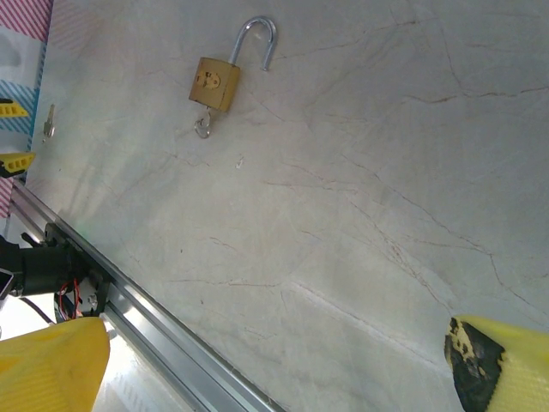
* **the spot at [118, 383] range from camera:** 0.388 m
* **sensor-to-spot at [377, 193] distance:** 0.213 m
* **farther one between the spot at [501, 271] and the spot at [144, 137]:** the spot at [144, 137]
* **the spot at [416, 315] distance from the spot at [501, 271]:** 0.051 m
